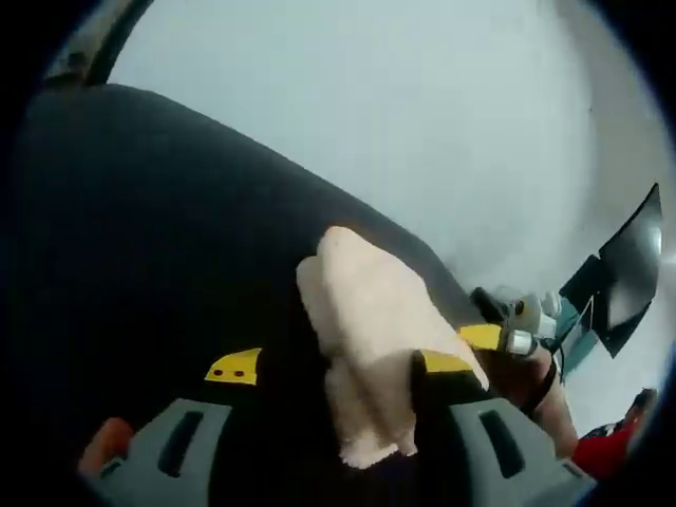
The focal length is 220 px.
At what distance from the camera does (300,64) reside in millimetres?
343

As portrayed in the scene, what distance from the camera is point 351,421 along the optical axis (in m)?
0.104

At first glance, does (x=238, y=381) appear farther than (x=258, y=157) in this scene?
No

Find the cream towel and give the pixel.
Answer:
(364, 317)

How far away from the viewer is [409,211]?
699mm

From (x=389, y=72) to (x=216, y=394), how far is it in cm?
60.6

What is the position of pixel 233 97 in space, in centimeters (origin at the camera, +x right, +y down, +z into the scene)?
(-23.8, -34.2, 35.4)

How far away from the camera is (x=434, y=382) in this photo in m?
0.082

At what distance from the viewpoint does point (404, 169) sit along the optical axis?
589mm

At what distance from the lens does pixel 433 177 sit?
630mm

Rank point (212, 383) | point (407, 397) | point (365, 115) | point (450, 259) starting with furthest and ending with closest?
1. point (450, 259)
2. point (365, 115)
3. point (407, 397)
4. point (212, 383)

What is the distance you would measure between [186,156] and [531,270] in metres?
2.074

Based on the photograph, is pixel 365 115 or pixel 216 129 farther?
pixel 365 115

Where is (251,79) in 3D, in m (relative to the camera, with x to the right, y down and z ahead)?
(-0.196, -0.374, 0.338)

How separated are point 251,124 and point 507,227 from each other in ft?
3.728

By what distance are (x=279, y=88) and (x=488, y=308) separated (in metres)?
1.472

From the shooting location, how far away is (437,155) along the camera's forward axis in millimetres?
577

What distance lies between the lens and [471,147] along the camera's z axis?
0.575 meters
